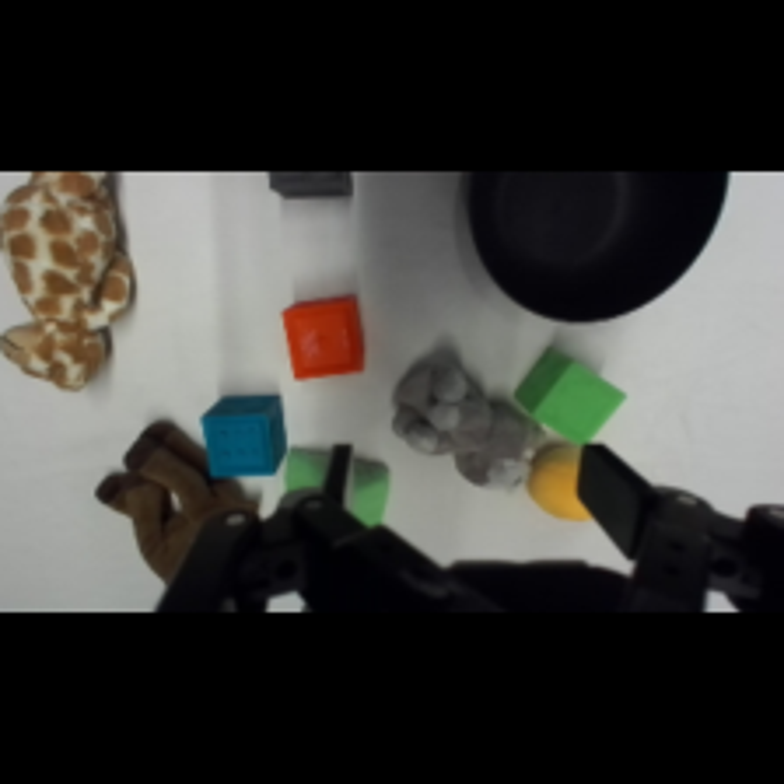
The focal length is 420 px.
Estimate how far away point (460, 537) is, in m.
0.442
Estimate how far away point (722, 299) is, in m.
0.372
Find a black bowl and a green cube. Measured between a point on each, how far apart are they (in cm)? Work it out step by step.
Black bowl: at (565, 246), depth: about 35.4 cm
Green cube: at (558, 393), depth: about 34.4 cm
Gap in the image plane: about 12.4 cm
Depth gap = 35.4 - 34.4 = 1.0 cm
Total distance = sqrt(gap in the image plane^2 + depth gap^2) = sqrt(12.4^2 + 1.0^2) = 12.4 cm
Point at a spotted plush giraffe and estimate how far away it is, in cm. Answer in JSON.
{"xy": [57, 232], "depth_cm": 29.0}
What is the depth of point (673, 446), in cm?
41.5
